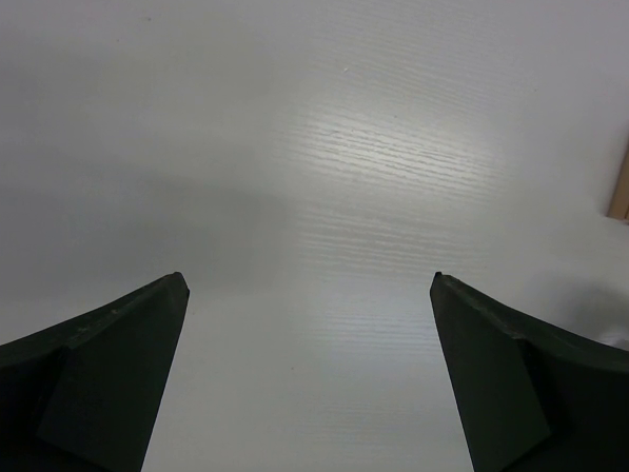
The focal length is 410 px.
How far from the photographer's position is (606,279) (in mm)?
344

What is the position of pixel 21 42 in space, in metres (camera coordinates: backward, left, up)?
(-0.224, 0.158, 0.105)

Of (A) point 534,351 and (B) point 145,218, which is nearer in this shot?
(A) point 534,351

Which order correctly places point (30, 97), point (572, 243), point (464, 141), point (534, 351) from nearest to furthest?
point (534, 351)
point (30, 97)
point (464, 141)
point (572, 243)

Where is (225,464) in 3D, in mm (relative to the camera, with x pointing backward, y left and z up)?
(-315, 67, -173)

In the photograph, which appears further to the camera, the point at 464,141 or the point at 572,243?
the point at 572,243

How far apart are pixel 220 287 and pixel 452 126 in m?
0.194

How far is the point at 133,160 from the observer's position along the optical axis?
9.82 inches

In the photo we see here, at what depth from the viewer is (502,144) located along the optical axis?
294 millimetres

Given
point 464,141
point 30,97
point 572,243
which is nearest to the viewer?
point 30,97

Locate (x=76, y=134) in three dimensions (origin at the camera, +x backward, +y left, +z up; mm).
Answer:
(-240, 138, 59)

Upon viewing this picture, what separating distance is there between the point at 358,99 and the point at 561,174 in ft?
0.564

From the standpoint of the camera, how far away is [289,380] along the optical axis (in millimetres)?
308

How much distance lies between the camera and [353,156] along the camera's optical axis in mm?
275

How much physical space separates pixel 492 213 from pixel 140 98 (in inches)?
9.95

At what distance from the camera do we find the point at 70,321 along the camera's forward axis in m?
0.101

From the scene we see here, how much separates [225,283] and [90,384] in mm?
188

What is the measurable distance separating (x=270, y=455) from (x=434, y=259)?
0.197 meters

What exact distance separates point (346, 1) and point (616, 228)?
0.926ft

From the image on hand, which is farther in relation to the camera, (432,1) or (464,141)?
(464,141)

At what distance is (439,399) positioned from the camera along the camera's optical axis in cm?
34.0

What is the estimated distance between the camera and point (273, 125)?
0.260 meters

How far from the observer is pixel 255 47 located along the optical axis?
0.247 m
